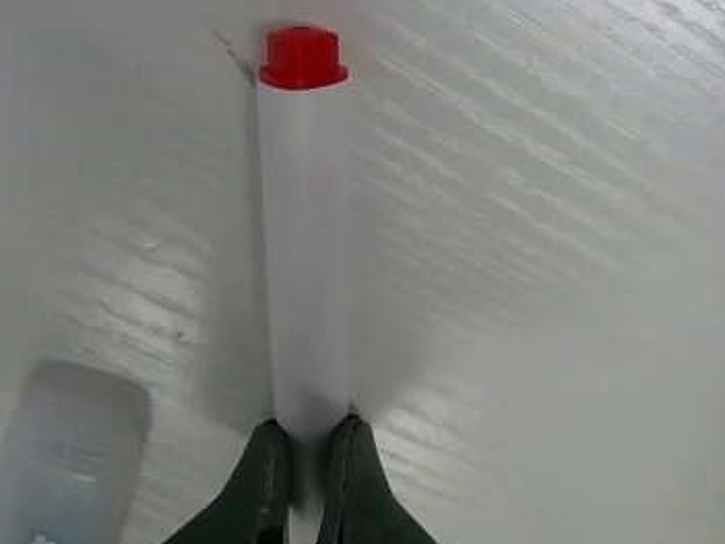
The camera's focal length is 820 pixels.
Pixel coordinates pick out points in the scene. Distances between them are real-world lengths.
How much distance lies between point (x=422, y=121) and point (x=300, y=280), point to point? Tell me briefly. That's roughly 1.2 inches.
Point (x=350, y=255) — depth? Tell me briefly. 5.4 inches, roughly.
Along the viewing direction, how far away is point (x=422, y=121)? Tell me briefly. Approximately 5.1 inches.
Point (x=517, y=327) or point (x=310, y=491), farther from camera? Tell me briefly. Looks like point (x=517, y=327).
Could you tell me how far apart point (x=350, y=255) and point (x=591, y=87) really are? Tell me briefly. Around 1.8 inches.
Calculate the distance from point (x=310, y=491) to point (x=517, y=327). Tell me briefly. Around 2.1 inches, point to point.
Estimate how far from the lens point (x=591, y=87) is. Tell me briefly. About 5.0 inches from the camera.
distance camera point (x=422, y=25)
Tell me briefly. I'd estimate 4.8 inches.
